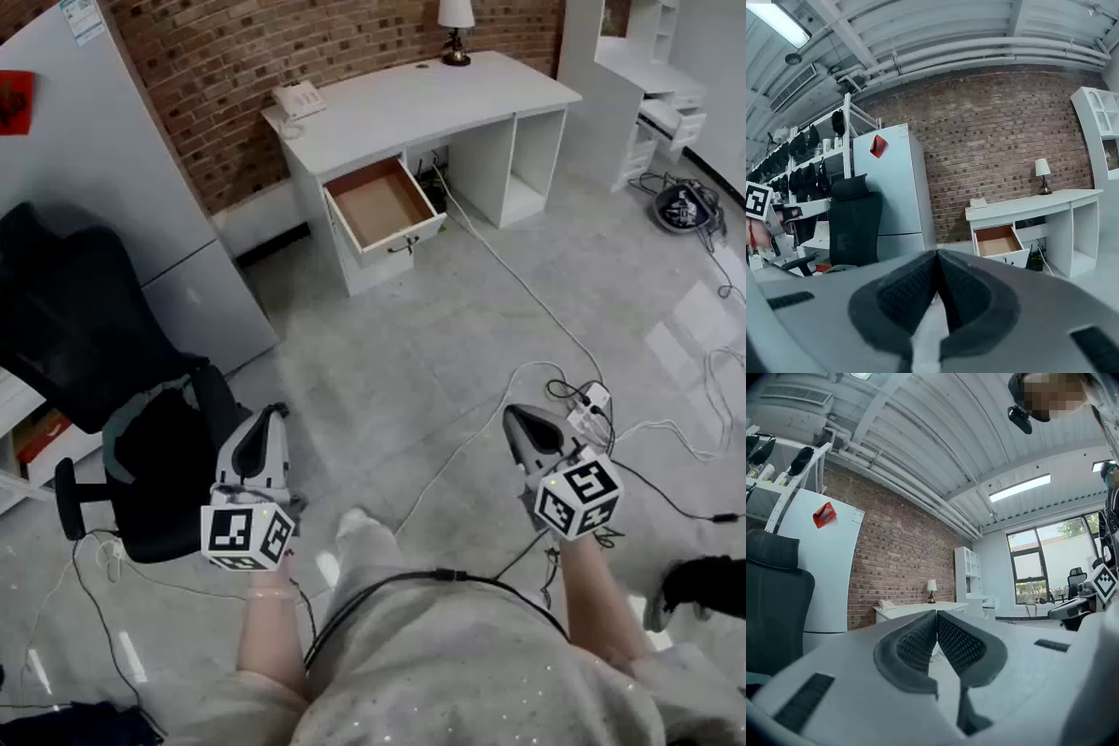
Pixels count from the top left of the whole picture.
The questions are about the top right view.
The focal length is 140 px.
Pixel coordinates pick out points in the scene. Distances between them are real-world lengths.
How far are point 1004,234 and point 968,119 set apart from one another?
4.240ft

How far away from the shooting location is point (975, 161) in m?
1.509

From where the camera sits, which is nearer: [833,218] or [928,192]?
[833,218]

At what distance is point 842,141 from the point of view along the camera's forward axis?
110.0 centimetres

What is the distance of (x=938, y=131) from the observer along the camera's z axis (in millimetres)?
1590

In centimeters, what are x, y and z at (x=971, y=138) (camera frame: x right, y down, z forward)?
(44.8, -54.6, 151.7)

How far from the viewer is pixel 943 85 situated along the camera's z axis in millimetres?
1583

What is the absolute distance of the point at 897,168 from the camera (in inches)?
40.35

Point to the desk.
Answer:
(1050,201)

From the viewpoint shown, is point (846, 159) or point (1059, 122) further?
point (1059, 122)

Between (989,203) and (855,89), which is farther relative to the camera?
(855,89)

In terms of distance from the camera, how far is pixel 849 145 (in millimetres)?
1154

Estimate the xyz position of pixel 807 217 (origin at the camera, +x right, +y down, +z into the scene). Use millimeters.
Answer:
(-263, 65, 242)

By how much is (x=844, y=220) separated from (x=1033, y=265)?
5.802ft

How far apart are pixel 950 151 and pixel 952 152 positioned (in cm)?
2.4

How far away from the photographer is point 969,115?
1520 millimetres

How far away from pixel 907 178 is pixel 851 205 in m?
0.438

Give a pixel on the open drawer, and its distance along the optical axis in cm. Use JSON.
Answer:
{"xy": [999, 241], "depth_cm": 98.0}

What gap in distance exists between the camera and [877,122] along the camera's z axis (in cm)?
163.6
